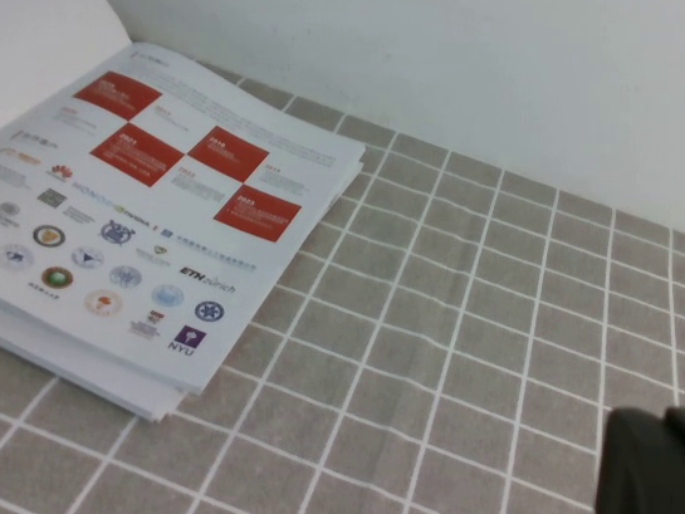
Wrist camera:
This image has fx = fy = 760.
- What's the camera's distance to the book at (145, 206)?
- 48.1 cm
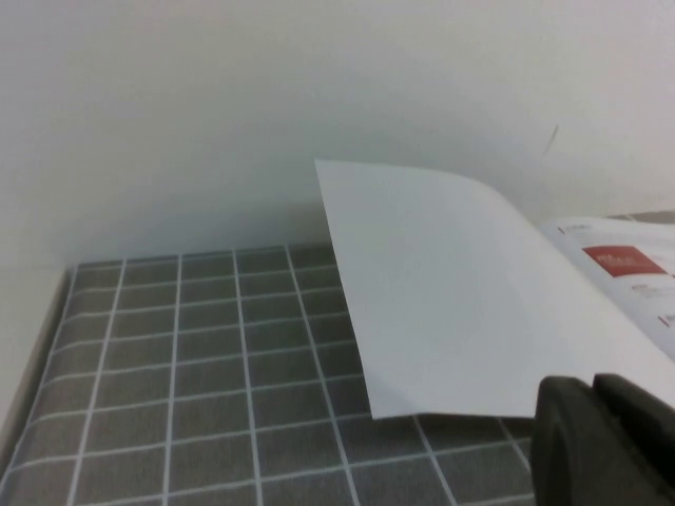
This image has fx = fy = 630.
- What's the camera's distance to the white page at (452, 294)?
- 39.6 cm
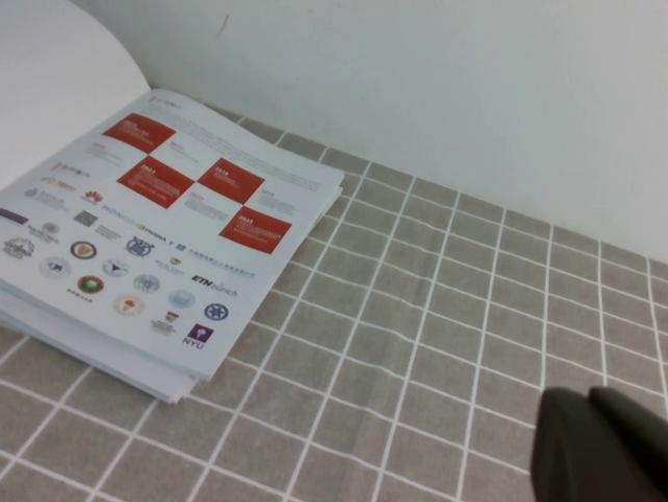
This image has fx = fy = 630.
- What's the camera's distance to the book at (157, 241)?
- 46.7 cm
